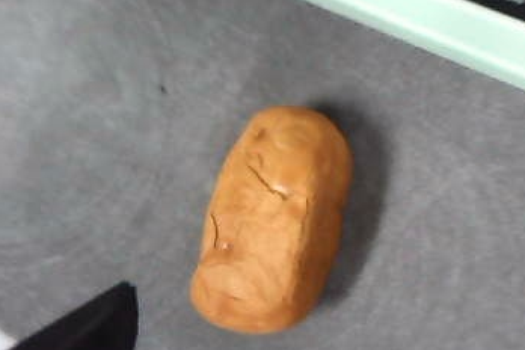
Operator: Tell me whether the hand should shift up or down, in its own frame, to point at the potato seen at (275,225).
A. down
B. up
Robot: A
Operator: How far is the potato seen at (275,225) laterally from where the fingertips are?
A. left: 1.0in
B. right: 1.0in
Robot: A
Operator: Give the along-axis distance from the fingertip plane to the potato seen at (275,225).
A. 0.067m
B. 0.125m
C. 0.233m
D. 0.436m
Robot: B
